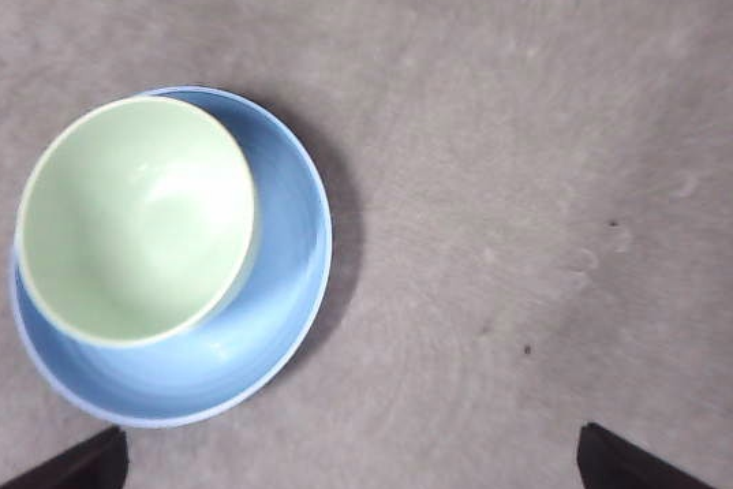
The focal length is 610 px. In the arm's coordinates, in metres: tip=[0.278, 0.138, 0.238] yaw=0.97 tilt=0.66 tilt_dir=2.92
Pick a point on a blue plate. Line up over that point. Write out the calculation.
Blue plate: at (182, 380)
Going straight down, the gripper lands at: (460, 446)
Gap right in the picture ~ -0.157 m
Gap up in the picture ~ 0.036 m
Picture right, in the arm's axes = (cos(yaw), sin(yaw)) = (cos(0.97), sin(0.97)) = (0.565, 0.825)
Picture up, in the arm's axes = (-sin(yaw), cos(yaw)) = (-0.825, 0.565)
Move = gap right * picture right + gap up * picture up = -0.157 * (0.565, 0.825) + 0.036 * (-0.825, 0.565) = (-0.118, -0.109) m
Target = tip + move = (0.278, 0.138) + (-0.118, -0.109) = (0.160, 0.029) m
Distance to move = sqrt((-0.118)**2 + (-0.109)**2) = 0.161 m
Lined up before the move (within 0.02 m)? 0.161 >= 0.02, so no
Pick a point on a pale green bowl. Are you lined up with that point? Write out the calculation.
Pale green bowl: at (139, 216)
Going straight down, the gripper lands at: (460, 446)
Gap right in the picture ~ -0.184 m
Gap up in the picture ~ 0.132 m
Picture right, in the arm's axes = (cos(yaw), sin(yaw)) = (cos(0.97), sin(0.97)) = (0.565, 0.825)
Picture up, in the arm's axes = (-sin(yaw), cos(yaw)) = (-0.825, 0.565)
Move = gap right * picture right + gap up * picture up = -0.184 * (0.565, 0.825) + 0.132 * (-0.825, 0.565) = (-0.213, -0.077) m
Target = tip + move = (0.278, 0.138) + (-0.213, -0.077) = (0.065, 0.061) m
Distance to move = sqrt((-0.213)**2 + (-0.077)**2) = 0.226 m
Lined up (within 0.02 m)? 0.226 >= 0.02, so no
